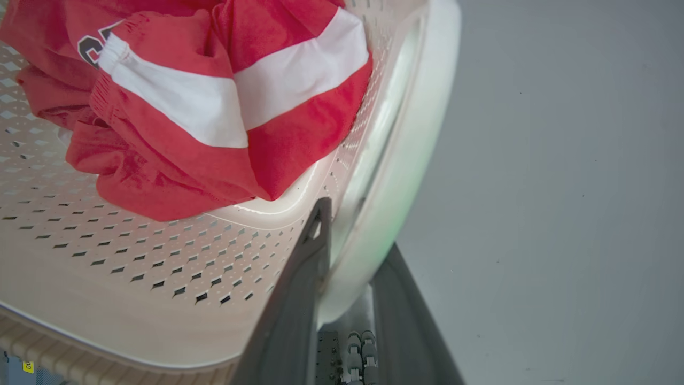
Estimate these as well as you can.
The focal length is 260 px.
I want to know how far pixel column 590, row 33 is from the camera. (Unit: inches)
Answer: Around 15.8 in
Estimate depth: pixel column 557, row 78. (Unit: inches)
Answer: Around 16.0 in
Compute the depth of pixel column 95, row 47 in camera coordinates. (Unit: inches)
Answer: Around 6.7 in
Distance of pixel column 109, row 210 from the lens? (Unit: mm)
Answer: Around 195 mm
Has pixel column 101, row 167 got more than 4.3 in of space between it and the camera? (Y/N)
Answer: Y
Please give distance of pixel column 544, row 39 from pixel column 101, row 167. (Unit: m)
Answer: Around 0.600 m
